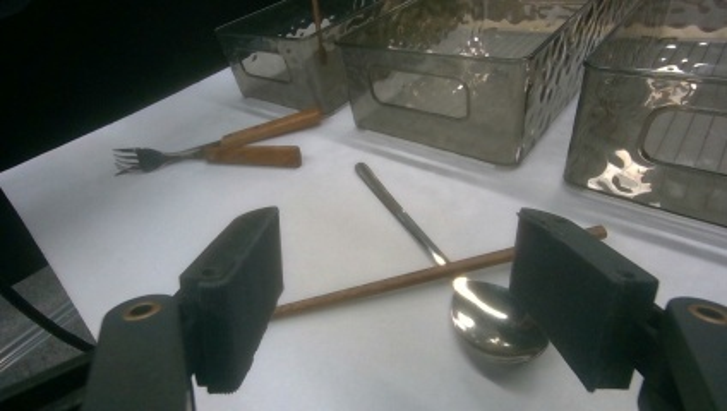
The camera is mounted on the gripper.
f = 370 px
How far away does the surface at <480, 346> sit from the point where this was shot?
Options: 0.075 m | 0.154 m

0.154 m

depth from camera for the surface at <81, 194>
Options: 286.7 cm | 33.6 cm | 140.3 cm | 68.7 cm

33.6 cm

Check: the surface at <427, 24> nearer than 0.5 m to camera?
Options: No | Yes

Yes

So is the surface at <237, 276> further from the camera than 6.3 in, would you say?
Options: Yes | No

No

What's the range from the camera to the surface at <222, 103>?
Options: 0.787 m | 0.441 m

0.441 m

